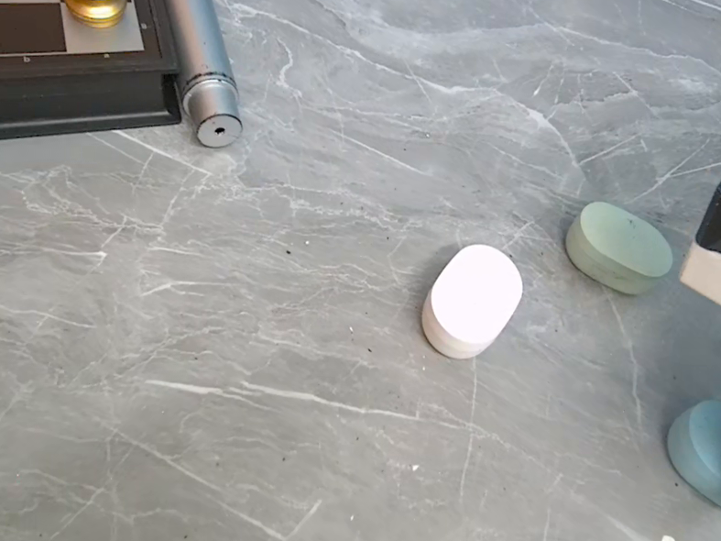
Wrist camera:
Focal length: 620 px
**Which way should the camera pan to push the white charging case at (x=469, y=306) further from the centre of the view, left or right?**
Left.

**Someone directly in front of the camera, looking back at it, wants to face the white charging case at (x=469, y=306). Should they turn right or left?**
Left.

